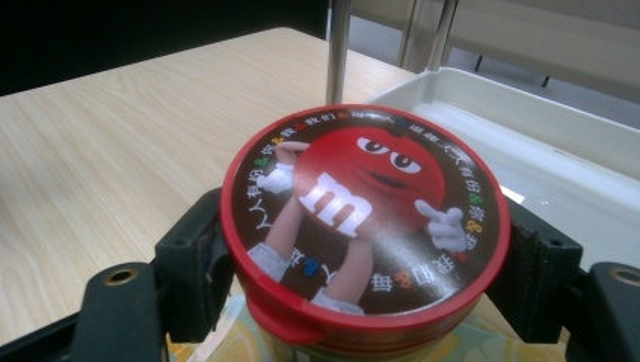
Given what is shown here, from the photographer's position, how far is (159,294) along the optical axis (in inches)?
2.45

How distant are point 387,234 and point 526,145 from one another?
1.073 feet

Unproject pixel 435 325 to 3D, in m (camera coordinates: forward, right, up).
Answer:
(0.060, 0.021, -0.027)

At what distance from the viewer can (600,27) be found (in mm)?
1106

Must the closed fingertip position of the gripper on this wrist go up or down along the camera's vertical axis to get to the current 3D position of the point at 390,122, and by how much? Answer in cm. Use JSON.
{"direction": "up", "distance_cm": 2.3}

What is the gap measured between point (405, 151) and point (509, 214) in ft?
0.097

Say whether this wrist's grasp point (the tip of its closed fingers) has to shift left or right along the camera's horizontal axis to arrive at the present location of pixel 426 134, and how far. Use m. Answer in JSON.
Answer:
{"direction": "right", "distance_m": 0.021}

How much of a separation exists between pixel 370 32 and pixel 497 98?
92.66 inches

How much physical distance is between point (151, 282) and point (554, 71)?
1.539 m

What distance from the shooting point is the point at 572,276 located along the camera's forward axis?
0.225ft

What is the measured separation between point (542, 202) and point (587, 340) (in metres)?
0.252

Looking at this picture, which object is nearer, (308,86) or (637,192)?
(637,192)

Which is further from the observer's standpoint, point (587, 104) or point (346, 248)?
point (587, 104)

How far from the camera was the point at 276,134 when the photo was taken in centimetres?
9.0

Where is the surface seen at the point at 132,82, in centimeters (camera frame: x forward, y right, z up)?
(44.1, -25.3, 13.3)

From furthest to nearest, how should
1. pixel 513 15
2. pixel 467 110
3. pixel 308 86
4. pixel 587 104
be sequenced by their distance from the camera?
pixel 587 104, pixel 513 15, pixel 308 86, pixel 467 110

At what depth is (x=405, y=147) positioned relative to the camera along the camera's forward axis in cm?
8.8

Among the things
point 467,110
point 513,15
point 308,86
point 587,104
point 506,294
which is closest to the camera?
point 506,294

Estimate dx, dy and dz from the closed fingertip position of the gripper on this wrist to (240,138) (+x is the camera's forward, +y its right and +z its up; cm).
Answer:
(24.6, -9.5, 5.3)

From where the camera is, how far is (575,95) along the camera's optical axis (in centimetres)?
201.3

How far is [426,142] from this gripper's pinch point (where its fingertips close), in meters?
0.035

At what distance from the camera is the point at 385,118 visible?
0.096 meters

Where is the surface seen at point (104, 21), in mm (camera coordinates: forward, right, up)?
(586, -386, 286)

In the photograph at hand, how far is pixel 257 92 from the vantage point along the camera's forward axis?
434 millimetres

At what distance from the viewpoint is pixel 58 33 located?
0.540 m

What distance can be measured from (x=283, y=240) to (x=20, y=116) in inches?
17.83

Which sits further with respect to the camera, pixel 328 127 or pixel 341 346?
pixel 328 127
